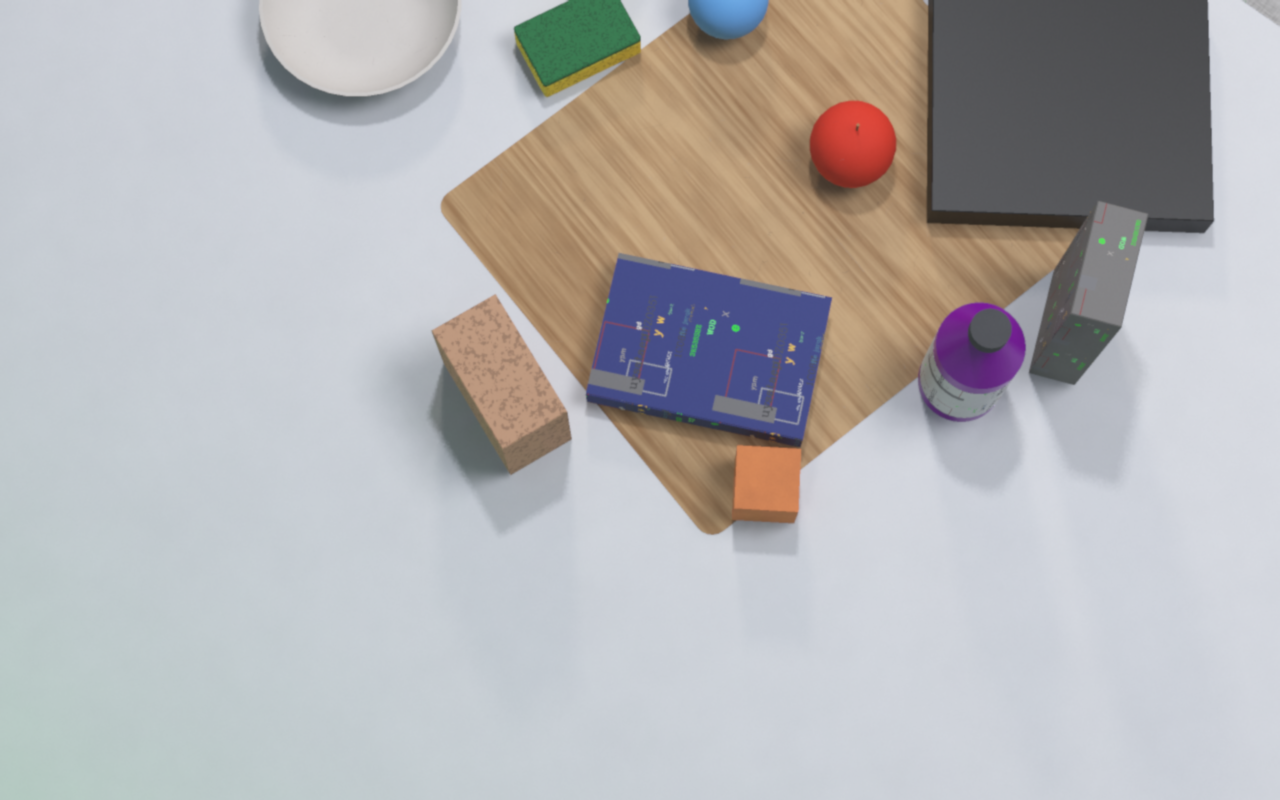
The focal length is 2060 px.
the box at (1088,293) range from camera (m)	1.48
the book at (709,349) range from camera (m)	1.63
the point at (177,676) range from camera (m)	1.59
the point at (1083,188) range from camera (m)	1.65
